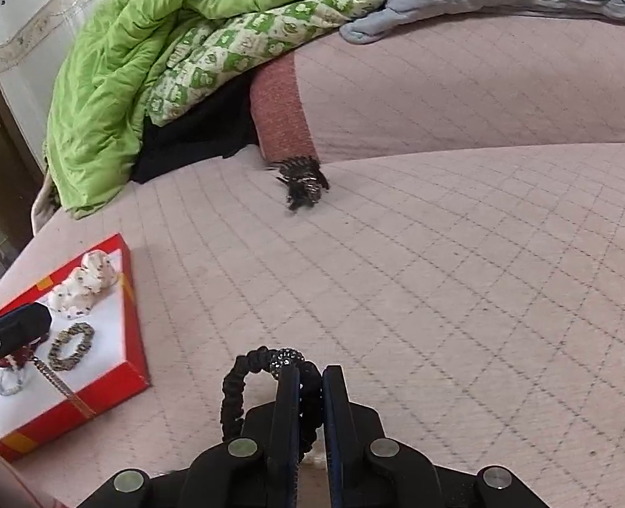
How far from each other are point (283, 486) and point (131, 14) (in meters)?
0.714

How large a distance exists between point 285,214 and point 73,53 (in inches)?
25.93

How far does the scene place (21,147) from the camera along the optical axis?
0.864 meters

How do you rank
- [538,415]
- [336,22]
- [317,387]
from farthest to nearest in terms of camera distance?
1. [336,22]
2. [538,415]
3. [317,387]

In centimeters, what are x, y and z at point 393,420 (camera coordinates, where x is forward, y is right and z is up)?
(19.6, 4.8, -9.7)

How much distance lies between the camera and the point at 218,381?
25.0 centimetres

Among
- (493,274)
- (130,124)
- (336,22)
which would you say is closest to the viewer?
(493,274)

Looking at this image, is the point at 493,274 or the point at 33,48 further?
the point at 33,48

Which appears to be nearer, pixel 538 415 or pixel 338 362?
pixel 538 415

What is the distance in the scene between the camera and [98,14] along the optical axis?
57.0 cm

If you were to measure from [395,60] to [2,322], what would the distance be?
515 mm

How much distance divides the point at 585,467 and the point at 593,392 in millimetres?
50

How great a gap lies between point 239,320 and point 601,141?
55.6 centimetres

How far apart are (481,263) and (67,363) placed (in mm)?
382

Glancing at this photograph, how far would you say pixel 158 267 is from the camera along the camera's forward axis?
397 millimetres

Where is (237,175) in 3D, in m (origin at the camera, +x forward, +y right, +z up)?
(0.551, -0.115, 0.122)

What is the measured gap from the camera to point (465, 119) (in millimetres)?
458

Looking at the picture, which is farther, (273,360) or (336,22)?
(336,22)

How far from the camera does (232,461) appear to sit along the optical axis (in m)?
0.068

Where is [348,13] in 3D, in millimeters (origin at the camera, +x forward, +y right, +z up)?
(451, 54, 353)

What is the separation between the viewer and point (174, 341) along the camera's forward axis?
29.5 centimetres

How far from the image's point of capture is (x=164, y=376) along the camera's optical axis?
10.44 inches

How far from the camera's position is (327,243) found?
35.0 centimetres
